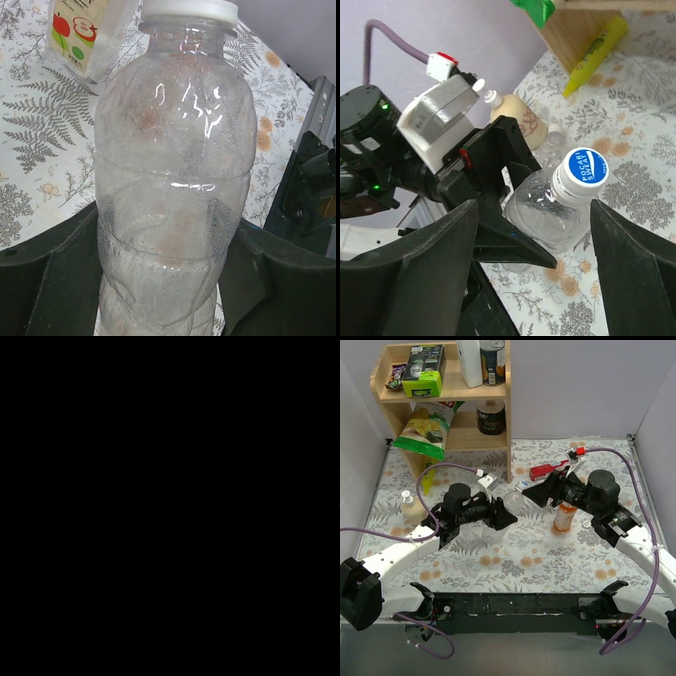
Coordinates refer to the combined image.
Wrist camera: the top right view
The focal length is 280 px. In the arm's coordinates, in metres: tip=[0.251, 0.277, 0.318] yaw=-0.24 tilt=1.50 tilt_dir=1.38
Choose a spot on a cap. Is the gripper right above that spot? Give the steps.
Cap: pixel (583, 172)
Spot straight below the gripper: (667, 297)
Offset right in the image ≈ 0.021 m (measured in the arm's xy plane; from this camera angle, the point appears left of the landing spot)
Offset up in the image ≈ 0.028 m
Image right, in the arm's axes = (cos(yaw), sin(yaw)) = (cos(-0.24), sin(-0.24)) = (0.971, -0.238)
Image up, in the arm's axes = (-sin(yaw), cos(yaw)) = (0.238, 0.971)
Move = offset right * image right + offset up * image up = 0.021 * (0.971, -0.238) + 0.028 * (0.238, 0.971) = (0.027, 0.022) m
Goal = tip + move = (0.251, 0.277) + (0.027, 0.022) = (0.278, 0.299) m
Distance to move = sqrt(0.027^2 + 0.022^2) = 0.035 m
Lined up (within 0.02 m)? 0.035 >= 0.02, so no
